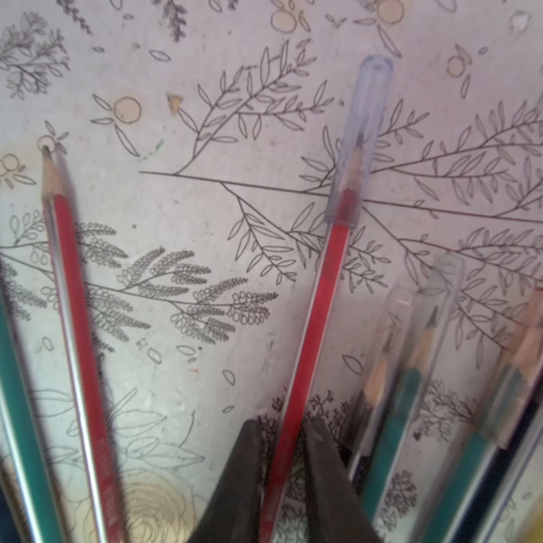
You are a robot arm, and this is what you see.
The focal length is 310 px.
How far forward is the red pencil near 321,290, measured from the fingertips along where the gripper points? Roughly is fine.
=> Roughly 2 centimeters.
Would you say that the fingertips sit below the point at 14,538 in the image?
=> No.
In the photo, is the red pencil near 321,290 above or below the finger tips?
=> The red pencil near 321,290 appears above the finger tips in the photo.
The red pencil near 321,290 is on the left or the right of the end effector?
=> The answer is right.
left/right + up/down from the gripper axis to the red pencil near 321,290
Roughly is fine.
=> You'd move 1 centimeter right and 4 centimeters up.
